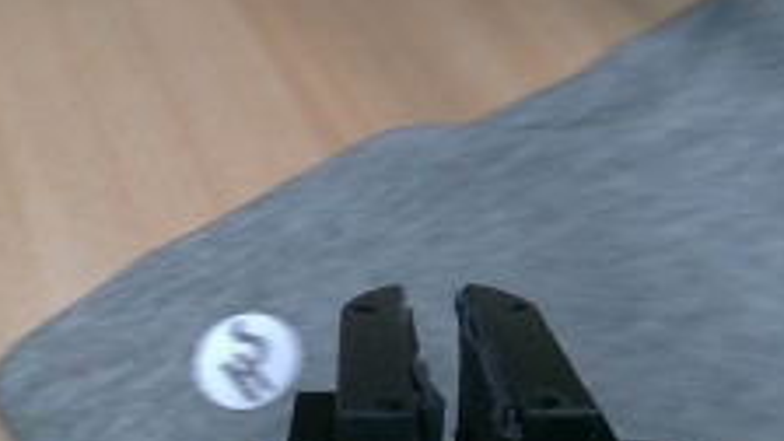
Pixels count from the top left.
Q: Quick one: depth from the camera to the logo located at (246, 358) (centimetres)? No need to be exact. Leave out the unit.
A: 13
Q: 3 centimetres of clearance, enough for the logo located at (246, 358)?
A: yep
